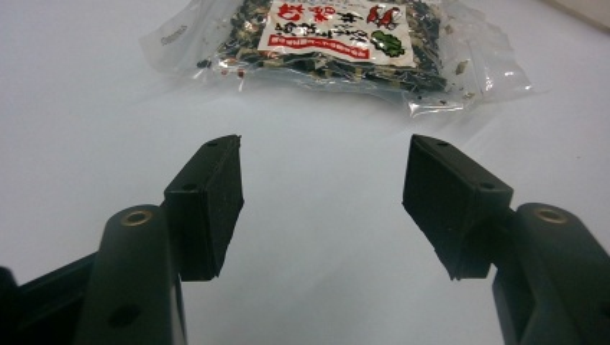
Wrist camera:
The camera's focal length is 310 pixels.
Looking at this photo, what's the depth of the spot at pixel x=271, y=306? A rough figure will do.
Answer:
From where the picture was taken, the spot at pixel x=271, y=306 is about 15 cm away.
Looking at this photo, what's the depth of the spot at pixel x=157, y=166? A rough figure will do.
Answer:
From where the picture was taken, the spot at pixel x=157, y=166 is about 19 cm away.
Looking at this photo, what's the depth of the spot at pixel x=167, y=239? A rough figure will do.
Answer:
From where the picture was taken, the spot at pixel x=167, y=239 is about 7 cm away.
